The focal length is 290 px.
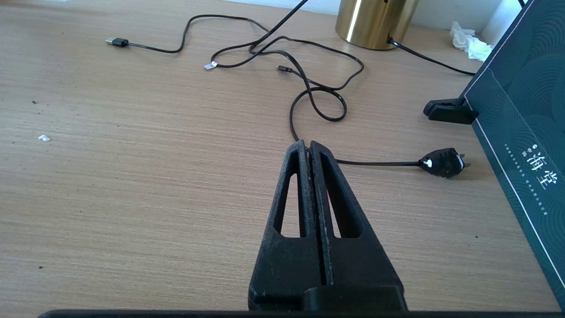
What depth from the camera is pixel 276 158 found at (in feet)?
1.00

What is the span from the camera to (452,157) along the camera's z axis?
0.982 feet

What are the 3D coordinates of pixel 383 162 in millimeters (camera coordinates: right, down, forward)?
(110, 3, 315)

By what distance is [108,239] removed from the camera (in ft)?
0.77

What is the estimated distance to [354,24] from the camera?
458 millimetres

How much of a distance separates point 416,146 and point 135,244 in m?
0.31

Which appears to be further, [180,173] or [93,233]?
[180,173]

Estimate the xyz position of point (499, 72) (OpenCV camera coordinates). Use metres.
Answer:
(0.254, -0.103, 0.333)

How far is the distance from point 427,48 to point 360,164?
0.30 m

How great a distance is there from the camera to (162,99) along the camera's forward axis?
1.146 ft

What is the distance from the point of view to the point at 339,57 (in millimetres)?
447

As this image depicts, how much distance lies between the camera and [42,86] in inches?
13.62

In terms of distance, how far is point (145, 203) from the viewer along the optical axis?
25.8cm

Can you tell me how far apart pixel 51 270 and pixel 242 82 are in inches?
11.05

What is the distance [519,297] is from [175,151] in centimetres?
34.0

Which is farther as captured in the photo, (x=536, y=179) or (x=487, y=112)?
(x=487, y=112)

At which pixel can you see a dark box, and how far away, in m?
[525, 111], 0.289 m

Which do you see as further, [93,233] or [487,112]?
[487,112]
